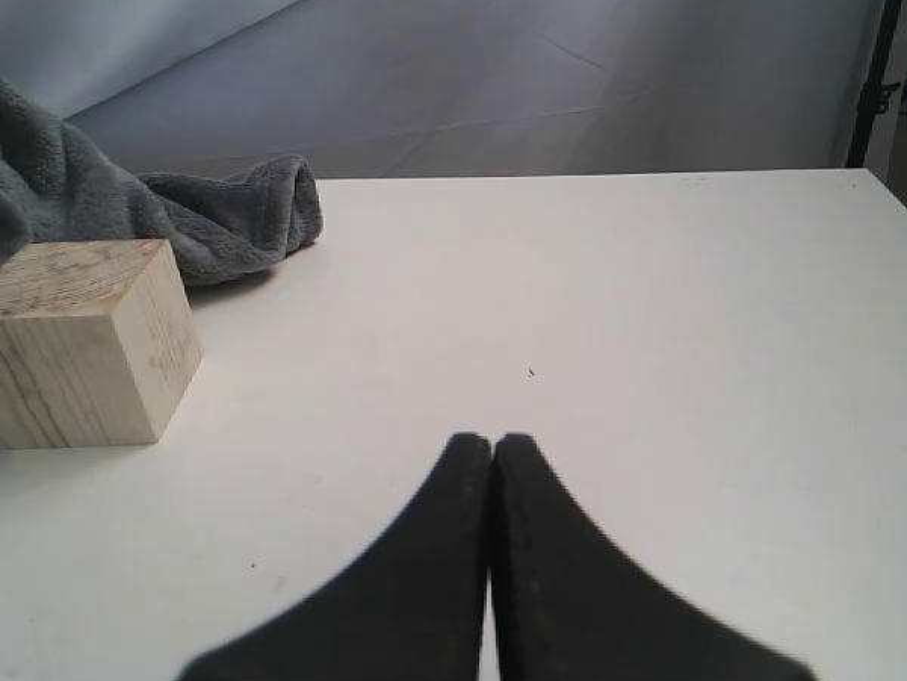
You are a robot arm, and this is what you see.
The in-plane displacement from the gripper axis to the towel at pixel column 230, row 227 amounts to 5.9 inches left and 1.3 inches down.
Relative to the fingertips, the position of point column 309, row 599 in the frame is lower.
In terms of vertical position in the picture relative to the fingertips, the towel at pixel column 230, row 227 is further up.
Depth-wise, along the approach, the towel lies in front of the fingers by 13.6 inches.
